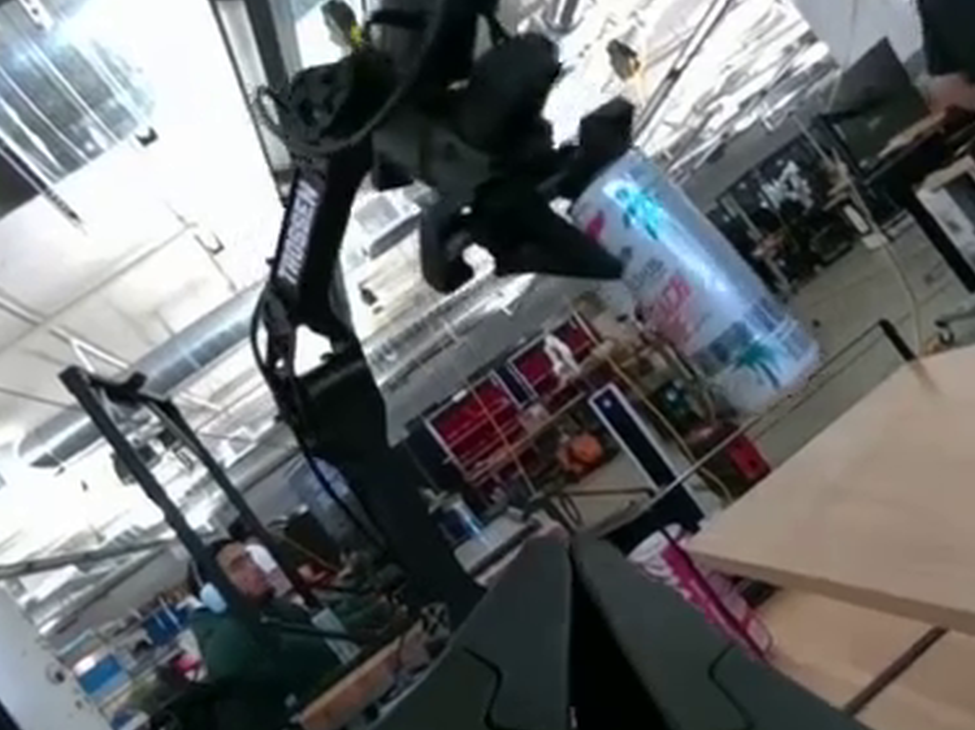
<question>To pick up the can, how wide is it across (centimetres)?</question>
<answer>approx. 6.1 cm</answer>
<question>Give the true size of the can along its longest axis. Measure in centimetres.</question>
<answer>approx. 15.8 cm</answer>
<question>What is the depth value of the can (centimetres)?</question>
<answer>approx. 45.8 cm</answer>
